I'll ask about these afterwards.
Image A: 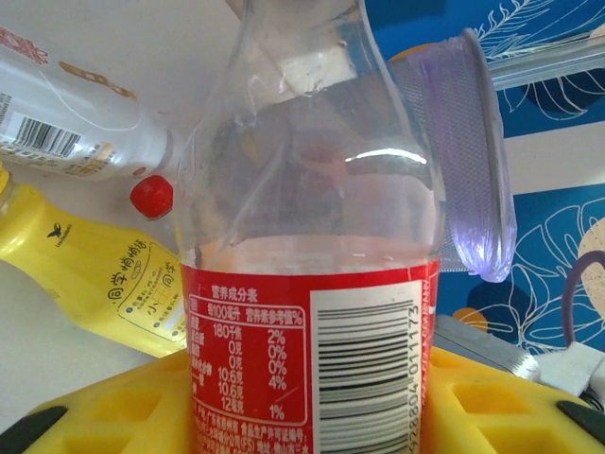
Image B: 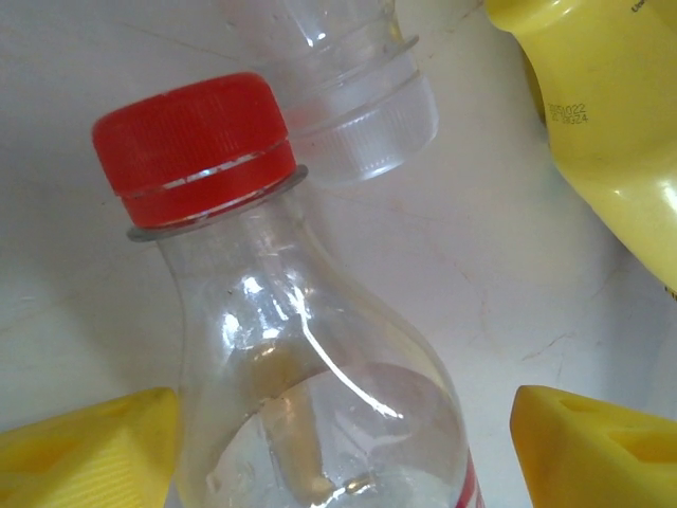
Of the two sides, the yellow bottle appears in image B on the right.
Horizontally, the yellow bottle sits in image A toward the left.
